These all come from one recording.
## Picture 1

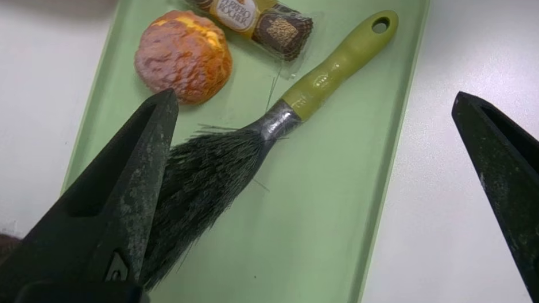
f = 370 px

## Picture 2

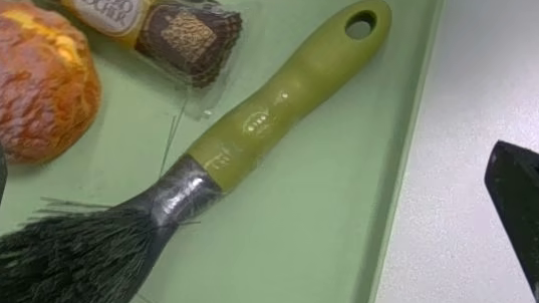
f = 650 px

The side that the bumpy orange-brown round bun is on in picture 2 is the left.
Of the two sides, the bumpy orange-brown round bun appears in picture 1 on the left.
